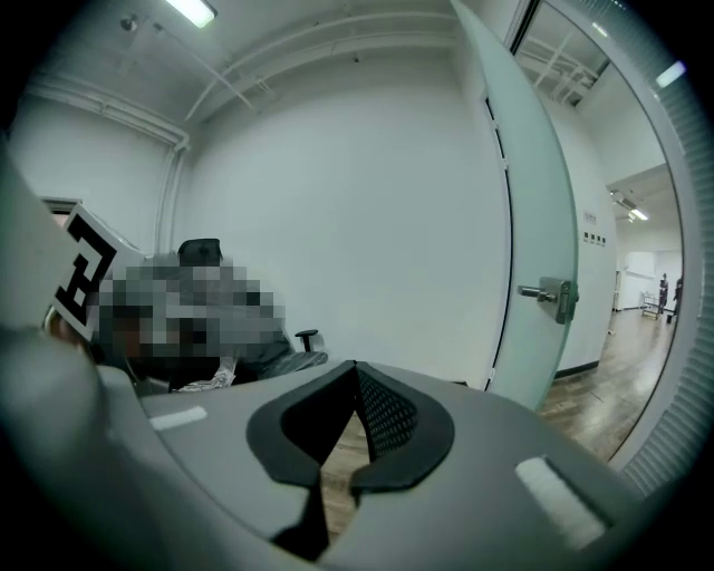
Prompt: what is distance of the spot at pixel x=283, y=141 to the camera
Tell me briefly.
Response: The distance between the lens and the spot at pixel x=283, y=141 is 1180 mm.

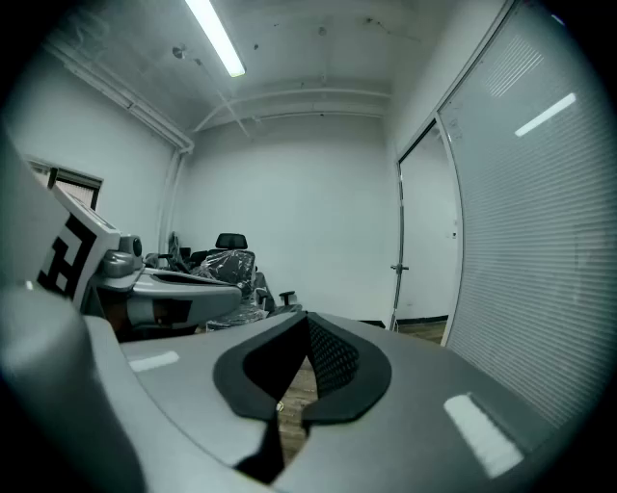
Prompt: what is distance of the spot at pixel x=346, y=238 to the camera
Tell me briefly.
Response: The distance between the lens and the spot at pixel x=346, y=238 is 1768 mm.

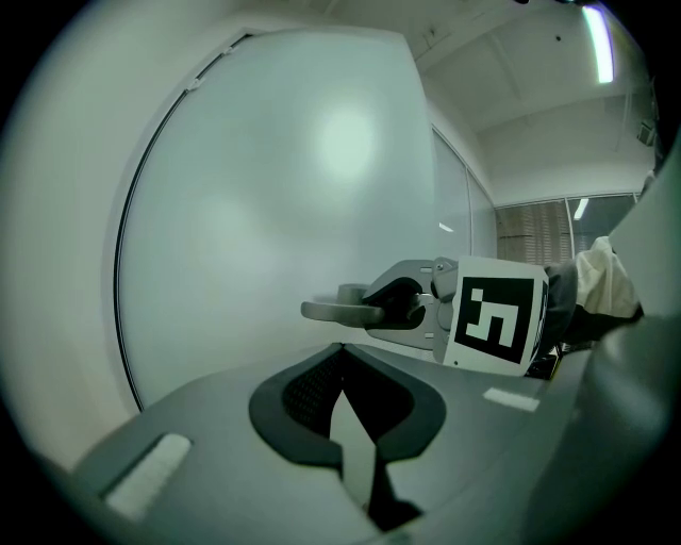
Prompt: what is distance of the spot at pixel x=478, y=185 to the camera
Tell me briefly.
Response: The distance between the lens and the spot at pixel x=478, y=185 is 1366 mm.

